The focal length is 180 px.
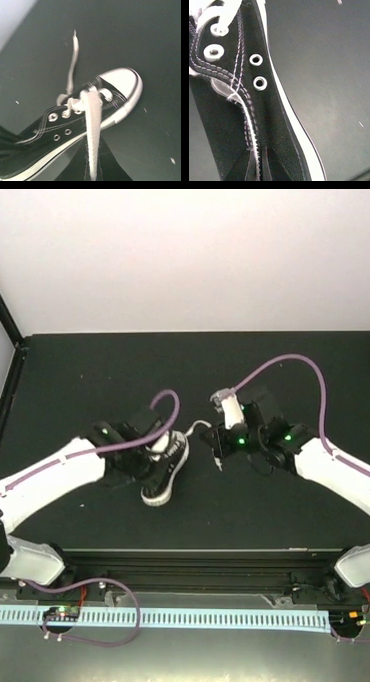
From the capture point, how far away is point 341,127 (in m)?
0.255

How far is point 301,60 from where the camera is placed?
23.3 cm

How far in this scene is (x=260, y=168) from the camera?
0.080m

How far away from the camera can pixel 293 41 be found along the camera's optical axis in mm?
228

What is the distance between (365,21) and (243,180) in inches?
9.96

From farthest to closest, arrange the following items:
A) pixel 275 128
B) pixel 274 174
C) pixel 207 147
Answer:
pixel 207 147, pixel 275 128, pixel 274 174

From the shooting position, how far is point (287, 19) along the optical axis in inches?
8.79

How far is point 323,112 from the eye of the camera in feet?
0.810

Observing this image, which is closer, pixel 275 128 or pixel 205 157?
pixel 275 128

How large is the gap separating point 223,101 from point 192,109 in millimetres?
134

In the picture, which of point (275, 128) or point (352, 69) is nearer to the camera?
point (275, 128)

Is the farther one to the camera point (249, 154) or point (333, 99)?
point (333, 99)

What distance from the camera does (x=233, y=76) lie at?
9.2 cm

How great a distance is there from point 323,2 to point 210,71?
0.627 feet

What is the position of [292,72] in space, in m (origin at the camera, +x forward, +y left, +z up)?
(0.232, -0.015, 0.022)

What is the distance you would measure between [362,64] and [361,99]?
46mm

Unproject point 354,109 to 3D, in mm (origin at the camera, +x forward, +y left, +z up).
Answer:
(257, -98, -26)

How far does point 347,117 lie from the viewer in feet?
0.840

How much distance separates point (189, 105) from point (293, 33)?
152mm

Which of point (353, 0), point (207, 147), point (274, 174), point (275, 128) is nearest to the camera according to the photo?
point (274, 174)

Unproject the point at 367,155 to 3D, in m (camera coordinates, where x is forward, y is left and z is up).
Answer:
(0.270, -0.123, -0.092)

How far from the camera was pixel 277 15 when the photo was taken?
22.0cm

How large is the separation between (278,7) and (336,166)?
0.221m
